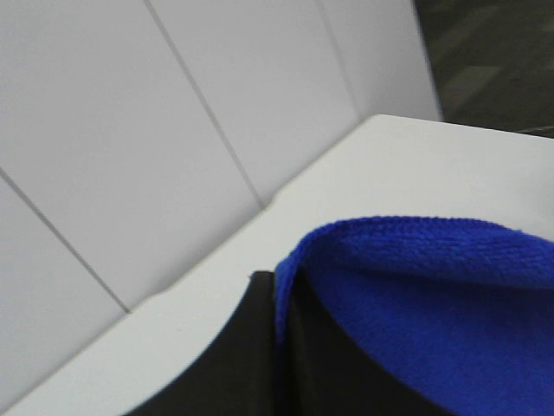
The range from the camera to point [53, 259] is 32 in.
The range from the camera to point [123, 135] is 33 in.
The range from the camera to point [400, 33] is 51 in.
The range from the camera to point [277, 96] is 40 in.
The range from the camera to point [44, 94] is 29 in.
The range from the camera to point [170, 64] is 33 in.
